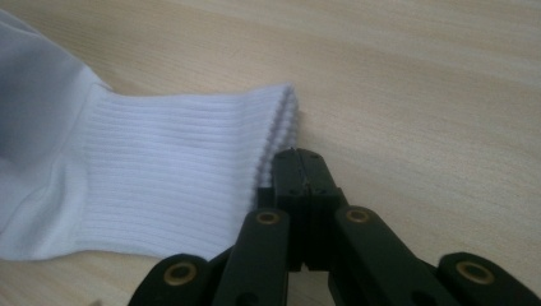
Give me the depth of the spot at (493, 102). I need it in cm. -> 11.0 centimetres
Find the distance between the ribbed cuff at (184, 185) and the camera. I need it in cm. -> 10.7 centimetres
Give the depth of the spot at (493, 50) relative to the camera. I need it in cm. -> 11.4 centimetres
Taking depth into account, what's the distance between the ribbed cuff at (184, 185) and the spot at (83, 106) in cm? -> 7.3 centimetres
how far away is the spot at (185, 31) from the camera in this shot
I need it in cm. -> 15.2 centimetres
